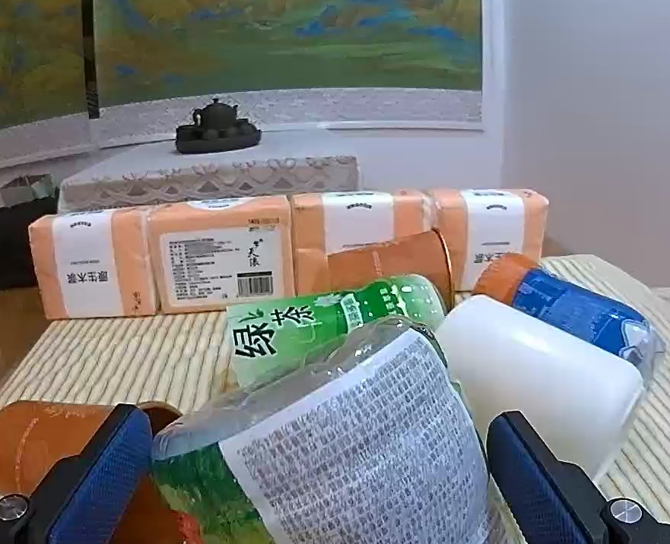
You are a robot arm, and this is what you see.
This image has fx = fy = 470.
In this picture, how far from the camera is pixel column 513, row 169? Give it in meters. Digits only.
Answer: 1.705
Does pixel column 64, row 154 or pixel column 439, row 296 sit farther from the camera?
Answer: pixel column 64, row 154
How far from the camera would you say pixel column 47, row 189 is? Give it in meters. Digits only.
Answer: 1.473
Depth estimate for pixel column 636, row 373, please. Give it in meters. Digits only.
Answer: 0.173
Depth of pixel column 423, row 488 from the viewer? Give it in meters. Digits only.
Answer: 0.086
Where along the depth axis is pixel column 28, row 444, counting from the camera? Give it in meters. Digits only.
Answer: 0.146
